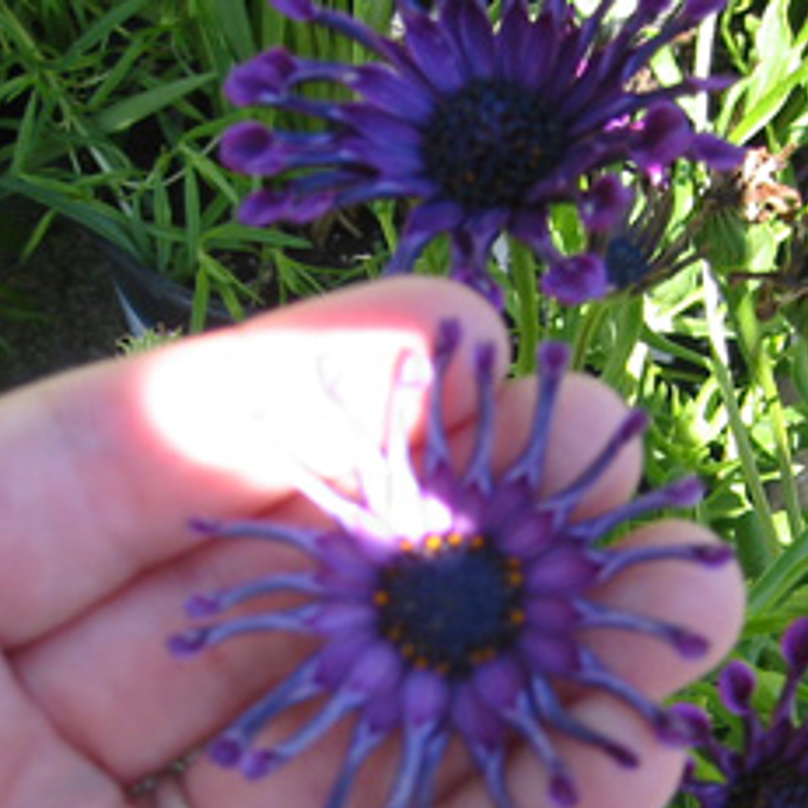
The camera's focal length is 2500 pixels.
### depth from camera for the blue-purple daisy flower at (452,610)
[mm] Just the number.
288

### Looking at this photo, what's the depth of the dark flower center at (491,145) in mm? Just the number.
299

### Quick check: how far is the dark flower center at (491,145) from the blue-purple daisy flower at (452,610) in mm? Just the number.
57

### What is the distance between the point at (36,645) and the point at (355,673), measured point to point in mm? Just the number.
43

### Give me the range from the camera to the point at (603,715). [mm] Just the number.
281

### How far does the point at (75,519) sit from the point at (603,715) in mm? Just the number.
68

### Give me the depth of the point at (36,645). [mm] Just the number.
303

